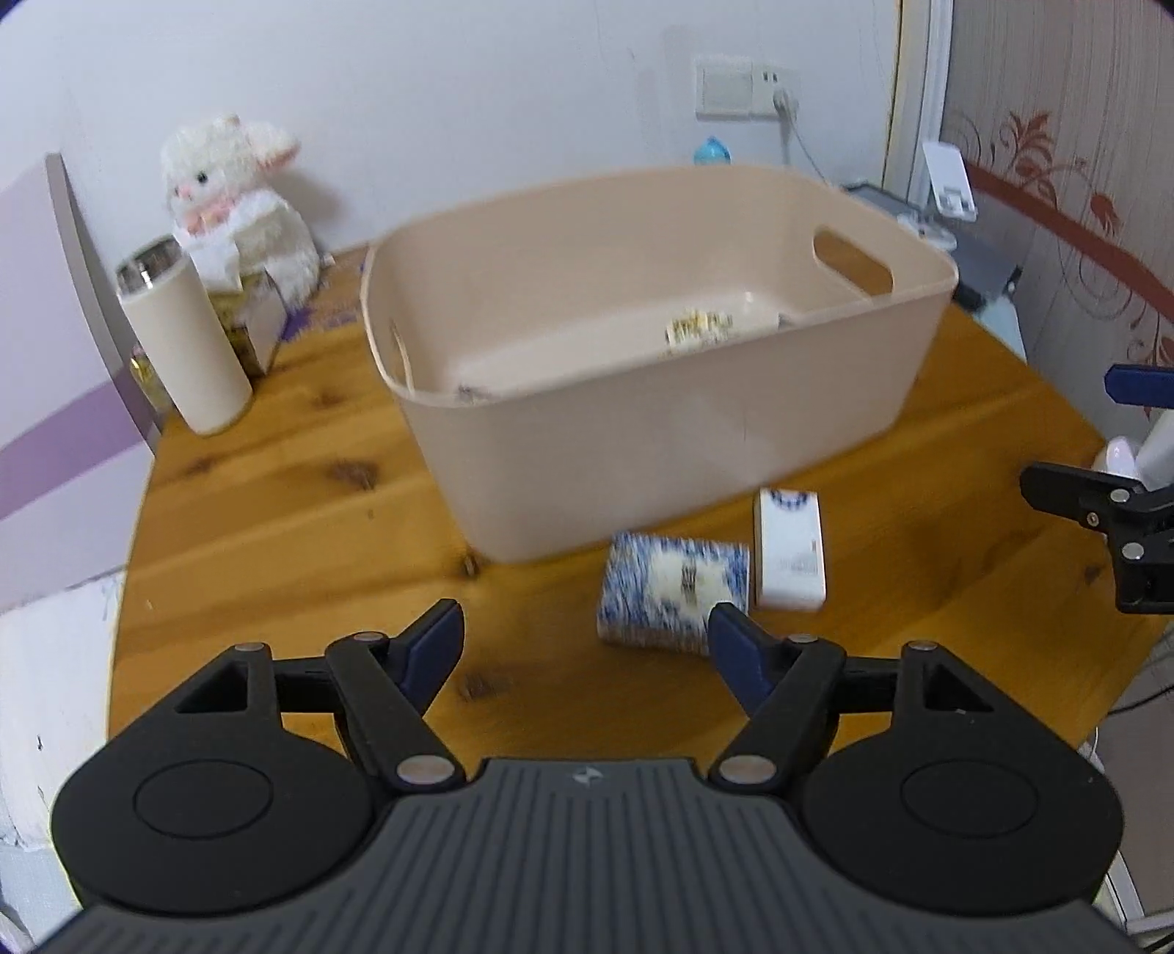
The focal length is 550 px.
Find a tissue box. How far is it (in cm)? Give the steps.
Position in the image: (662, 584)
Edges: (603, 584), (748, 603)
Span in pixels = sqrt((748 - 603)^2 + (603 - 584)^2) = 146 px
True span: about 6.3 cm
Depth = focal length * true span / span in pixels = 550 * 6.3 / 146 = 23.7 cm
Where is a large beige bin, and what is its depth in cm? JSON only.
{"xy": [515, 316], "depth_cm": 36.2}
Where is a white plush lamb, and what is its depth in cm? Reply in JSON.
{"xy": [234, 227], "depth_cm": 38.1}
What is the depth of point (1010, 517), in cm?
25.9
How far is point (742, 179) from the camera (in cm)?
34.2
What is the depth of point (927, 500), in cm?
27.3
